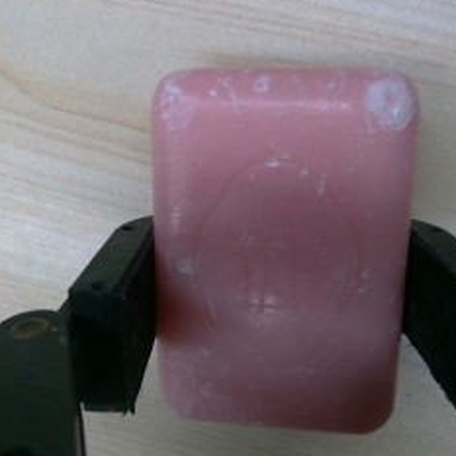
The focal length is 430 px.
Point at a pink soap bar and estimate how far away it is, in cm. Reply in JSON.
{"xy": [284, 143], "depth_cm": 7.4}
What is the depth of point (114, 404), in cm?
7.4
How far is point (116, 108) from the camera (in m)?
0.113
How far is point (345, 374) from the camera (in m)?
0.082
